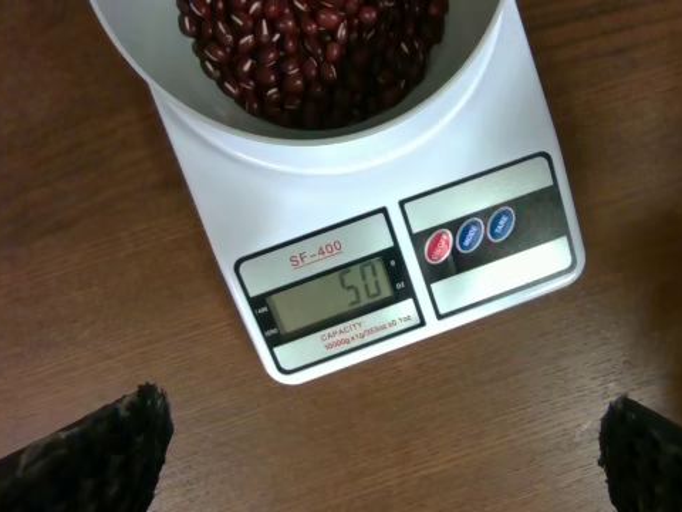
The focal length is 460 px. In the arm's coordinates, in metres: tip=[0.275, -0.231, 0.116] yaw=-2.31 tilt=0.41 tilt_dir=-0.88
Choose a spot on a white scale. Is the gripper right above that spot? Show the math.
White scale: pixel (372, 256)
Where the gripper would land: (376, 321)
Gap right in the picture ~ -0.002 m
Gap up in the picture ~ 0.028 m
Picture right, in the arm's axes = (cos(yaw), sin(yaw)) = (cos(-2.31), sin(-2.31)) = (-0.674, -0.739)
Picture up, in the arm's axes = (-sin(yaw), cos(yaw)) = (0.739, -0.674)
Move = gap right * picture right + gap up * picture up = -0.002 * (-0.674, -0.739) + 0.028 * (0.739, -0.674) = (0.022, -0.017) m
New position = tip + move = (0.275, -0.231) + (0.022, -0.017) = (0.297, -0.248) m
Distance to move = sqrt(0.022**2 + (-0.017)**2) = 0.028 m
Lined up (within 0.02 m)? 0.028 >= 0.02, so no
